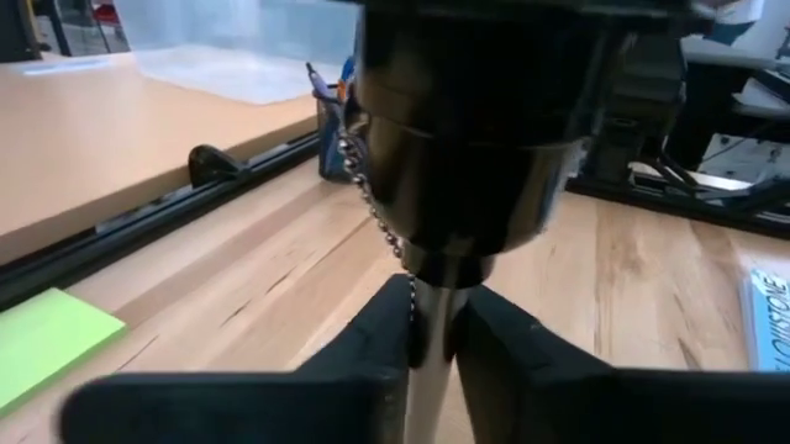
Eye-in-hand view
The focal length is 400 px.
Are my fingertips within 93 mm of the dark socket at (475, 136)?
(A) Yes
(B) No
A
